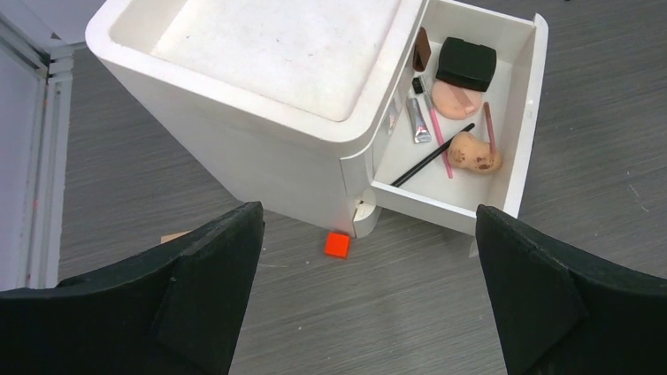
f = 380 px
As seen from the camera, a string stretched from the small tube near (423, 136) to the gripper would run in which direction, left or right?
left
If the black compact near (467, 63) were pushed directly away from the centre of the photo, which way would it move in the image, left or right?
right
